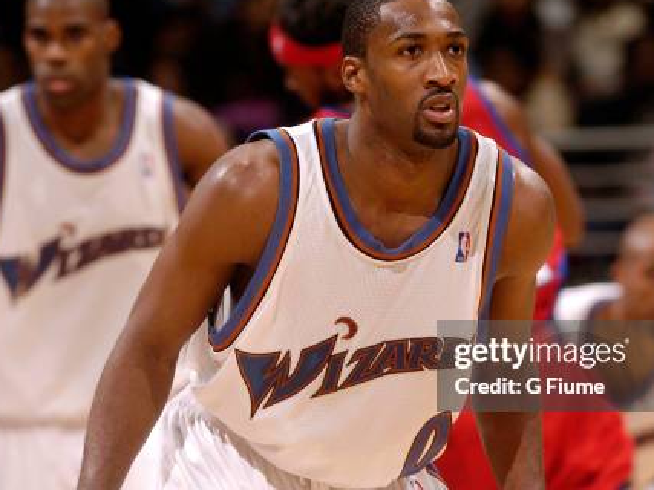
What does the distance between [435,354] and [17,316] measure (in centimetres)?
364

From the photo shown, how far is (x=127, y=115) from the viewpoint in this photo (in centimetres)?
1115

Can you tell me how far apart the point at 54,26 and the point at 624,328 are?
2832 mm

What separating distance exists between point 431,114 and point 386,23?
232mm

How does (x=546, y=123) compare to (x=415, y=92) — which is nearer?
(x=415, y=92)

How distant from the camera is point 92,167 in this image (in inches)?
436

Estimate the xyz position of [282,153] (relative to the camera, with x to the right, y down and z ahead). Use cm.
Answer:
(-9, -19, 741)

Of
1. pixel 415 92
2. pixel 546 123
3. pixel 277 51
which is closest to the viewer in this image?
pixel 415 92

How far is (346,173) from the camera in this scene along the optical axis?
7.51 m

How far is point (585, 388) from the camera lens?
11.2m

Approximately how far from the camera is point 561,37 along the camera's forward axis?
21.9 meters

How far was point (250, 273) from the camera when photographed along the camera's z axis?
744 centimetres

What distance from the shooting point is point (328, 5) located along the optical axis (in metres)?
10.9

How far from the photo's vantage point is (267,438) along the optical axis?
299 inches

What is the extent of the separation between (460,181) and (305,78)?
3210mm

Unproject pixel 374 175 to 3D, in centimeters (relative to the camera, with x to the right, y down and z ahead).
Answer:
(10, -15, 751)

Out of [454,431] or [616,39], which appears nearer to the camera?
[454,431]

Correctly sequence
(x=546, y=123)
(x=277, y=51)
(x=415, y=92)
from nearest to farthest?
(x=415, y=92) < (x=277, y=51) < (x=546, y=123)

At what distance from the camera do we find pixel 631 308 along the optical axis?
1308cm

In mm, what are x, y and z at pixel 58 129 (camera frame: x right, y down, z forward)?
(-853, -368, 11118)

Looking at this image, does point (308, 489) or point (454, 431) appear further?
point (454, 431)

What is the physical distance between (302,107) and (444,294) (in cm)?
1247

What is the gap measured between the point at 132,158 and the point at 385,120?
3770mm
